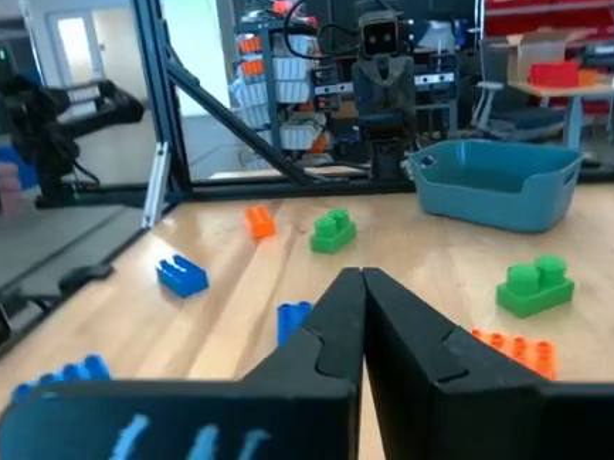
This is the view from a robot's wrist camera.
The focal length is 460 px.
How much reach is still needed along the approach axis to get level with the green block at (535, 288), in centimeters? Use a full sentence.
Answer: For the fingertips to be even with the green block at (535, 288), the arm must advance 24.8 centimeters.
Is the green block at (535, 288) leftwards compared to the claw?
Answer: No
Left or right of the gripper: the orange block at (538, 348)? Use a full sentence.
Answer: To bring the tool in line with the orange block at (538, 348), nudge it right.
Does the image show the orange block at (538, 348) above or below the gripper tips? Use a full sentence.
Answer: In the image, the orange block at (538, 348) is below the gripper tips.
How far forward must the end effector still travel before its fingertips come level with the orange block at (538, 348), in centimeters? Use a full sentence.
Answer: The approach depth from the fingertips to the orange block at (538, 348) is about 17.2 centimeters.
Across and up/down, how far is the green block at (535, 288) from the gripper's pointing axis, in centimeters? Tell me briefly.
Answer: The gripper should go 17.8 centimeters right and 15.0 centimeters down.
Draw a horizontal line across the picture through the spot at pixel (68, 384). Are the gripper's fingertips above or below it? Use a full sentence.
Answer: In the picture, the gripper's fingertips are above the spot at pixel (68, 384).
